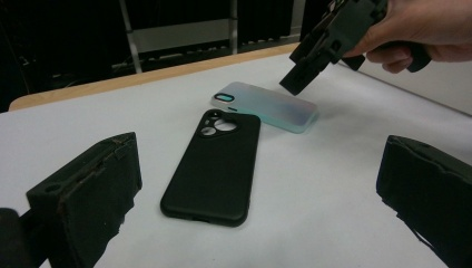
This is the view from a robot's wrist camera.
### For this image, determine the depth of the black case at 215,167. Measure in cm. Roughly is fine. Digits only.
24

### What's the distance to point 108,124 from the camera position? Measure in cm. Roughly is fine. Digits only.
32

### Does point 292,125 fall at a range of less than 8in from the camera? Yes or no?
no

